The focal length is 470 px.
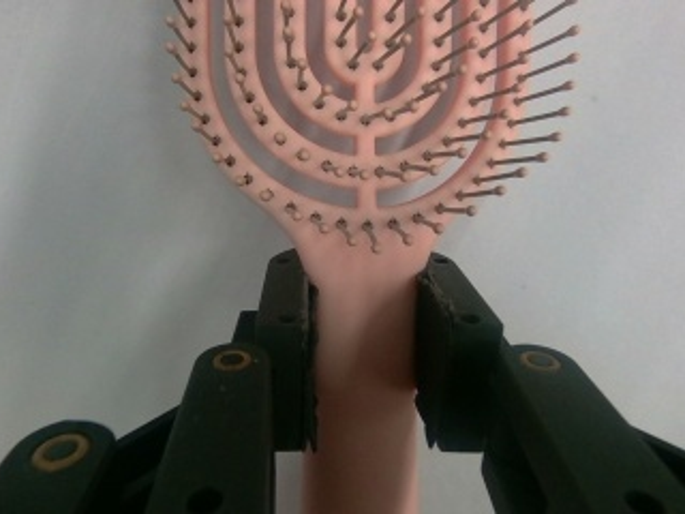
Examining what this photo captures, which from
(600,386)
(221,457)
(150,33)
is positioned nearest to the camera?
(221,457)

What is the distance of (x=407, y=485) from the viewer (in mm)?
90

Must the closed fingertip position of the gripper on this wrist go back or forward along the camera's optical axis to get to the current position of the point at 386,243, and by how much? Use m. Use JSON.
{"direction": "back", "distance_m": 0.034}

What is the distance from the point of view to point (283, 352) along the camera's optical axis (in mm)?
74

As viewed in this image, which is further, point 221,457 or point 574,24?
point 574,24

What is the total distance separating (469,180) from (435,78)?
0.68 inches

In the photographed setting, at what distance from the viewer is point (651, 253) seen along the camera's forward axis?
134mm

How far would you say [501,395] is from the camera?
71 millimetres

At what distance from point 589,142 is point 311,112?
0.295 feet

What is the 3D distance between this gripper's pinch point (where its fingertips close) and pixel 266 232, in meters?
0.03

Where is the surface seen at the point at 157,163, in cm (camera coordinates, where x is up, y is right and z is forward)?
(2.4, -4.8, 11.7)

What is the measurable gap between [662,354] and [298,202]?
4.90 inches

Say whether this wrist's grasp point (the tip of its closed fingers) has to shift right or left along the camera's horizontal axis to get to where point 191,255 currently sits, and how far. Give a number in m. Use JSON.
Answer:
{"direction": "left", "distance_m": 0.044}

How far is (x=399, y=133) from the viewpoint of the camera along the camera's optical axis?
0.245 feet

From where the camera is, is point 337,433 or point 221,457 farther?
point 337,433

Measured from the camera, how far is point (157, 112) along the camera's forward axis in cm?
11.5

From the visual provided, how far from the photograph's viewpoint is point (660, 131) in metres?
0.13

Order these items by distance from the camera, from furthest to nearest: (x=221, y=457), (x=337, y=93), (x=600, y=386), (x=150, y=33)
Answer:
(x=600, y=386) > (x=150, y=33) > (x=337, y=93) > (x=221, y=457)

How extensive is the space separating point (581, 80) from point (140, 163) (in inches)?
4.58

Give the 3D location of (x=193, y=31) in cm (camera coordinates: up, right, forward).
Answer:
(3.5, -2.3, 7.0)

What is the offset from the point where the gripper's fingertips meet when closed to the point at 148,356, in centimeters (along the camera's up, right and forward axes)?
(-2.0, -5.7, 1.2)

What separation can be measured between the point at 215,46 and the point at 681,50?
0.12m

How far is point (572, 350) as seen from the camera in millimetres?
137

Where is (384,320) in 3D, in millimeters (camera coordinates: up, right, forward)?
(-11, 7, 85)

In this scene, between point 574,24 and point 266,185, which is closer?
point 266,185

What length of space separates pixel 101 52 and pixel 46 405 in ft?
0.32

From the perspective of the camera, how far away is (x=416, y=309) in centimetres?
8.8
